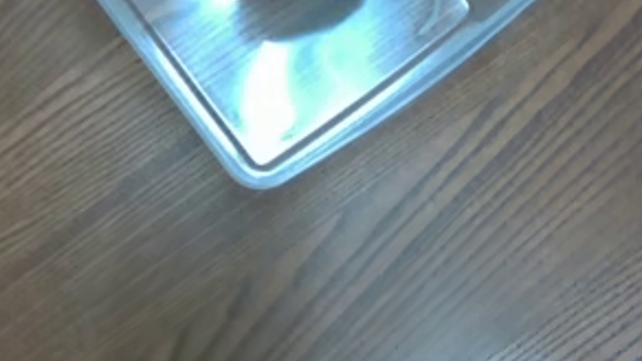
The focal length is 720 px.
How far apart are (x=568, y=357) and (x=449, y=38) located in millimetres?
198

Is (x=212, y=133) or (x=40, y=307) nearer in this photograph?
(x=212, y=133)

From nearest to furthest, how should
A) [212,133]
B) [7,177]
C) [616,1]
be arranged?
1. [212,133]
2. [7,177]
3. [616,1]

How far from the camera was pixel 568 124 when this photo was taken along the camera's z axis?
439mm

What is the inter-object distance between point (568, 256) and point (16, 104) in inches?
13.37

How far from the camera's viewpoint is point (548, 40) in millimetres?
440

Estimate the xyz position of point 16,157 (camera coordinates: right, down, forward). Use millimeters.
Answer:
(-184, -14, 413)

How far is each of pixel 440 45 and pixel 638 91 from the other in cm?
11.8

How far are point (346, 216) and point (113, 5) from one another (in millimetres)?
184

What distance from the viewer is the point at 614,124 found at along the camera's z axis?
0.44 meters

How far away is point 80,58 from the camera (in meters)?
0.42

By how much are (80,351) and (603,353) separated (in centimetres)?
30.8

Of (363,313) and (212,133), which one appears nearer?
(212,133)

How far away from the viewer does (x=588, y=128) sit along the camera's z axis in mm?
440

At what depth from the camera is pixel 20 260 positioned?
41.2cm

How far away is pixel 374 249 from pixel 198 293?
0.11 meters

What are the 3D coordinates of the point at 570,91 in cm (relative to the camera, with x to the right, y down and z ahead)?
(14.4, -5.2, 44.0)

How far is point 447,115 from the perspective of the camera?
43.4 cm

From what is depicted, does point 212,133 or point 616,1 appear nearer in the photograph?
point 212,133

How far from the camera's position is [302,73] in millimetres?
427

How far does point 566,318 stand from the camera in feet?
1.43

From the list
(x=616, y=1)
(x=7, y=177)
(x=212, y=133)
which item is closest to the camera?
(x=212, y=133)

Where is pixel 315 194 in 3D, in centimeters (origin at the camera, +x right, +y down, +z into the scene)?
(-0.5, 0.9, 42.7)
